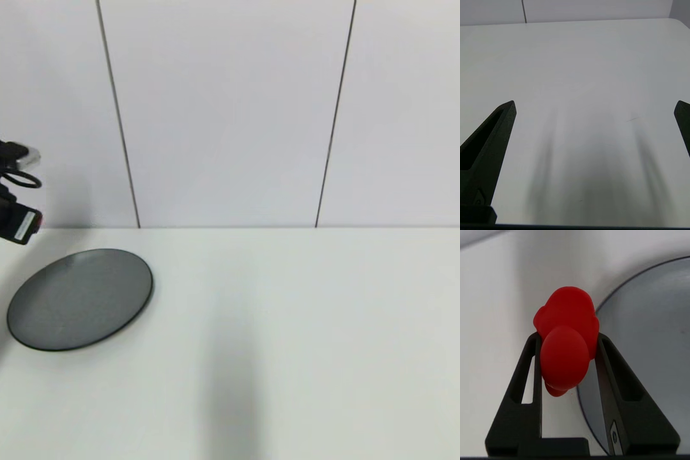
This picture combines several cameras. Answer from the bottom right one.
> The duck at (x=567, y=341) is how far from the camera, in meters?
~0.097 m
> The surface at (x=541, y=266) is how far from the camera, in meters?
~0.264 m
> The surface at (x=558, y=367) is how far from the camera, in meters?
~0.095 m
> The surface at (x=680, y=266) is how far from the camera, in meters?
~0.210 m
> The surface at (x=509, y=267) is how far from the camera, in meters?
~0.273 m
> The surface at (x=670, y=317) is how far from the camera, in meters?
~0.221 m
